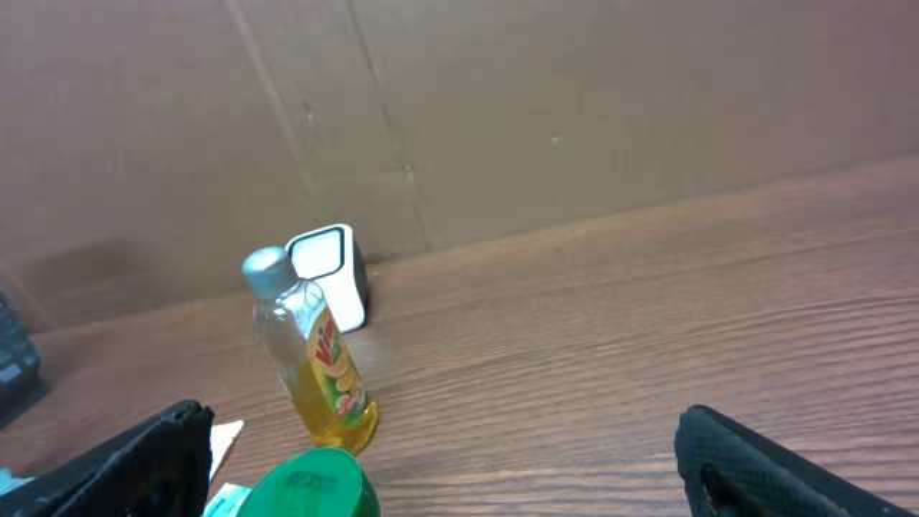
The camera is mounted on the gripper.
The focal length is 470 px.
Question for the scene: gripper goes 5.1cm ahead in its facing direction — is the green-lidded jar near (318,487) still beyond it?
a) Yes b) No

a) Yes

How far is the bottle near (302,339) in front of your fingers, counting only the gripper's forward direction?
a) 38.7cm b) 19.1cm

b) 19.1cm

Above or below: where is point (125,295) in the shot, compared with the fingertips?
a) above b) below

a) above

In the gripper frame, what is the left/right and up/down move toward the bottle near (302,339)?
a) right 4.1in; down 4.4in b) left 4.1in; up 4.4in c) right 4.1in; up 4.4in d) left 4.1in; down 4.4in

d) left 4.1in; down 4.4in

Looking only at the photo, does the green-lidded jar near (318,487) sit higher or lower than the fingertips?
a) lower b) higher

a) lower

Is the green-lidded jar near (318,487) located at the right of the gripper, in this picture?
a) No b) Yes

a) No

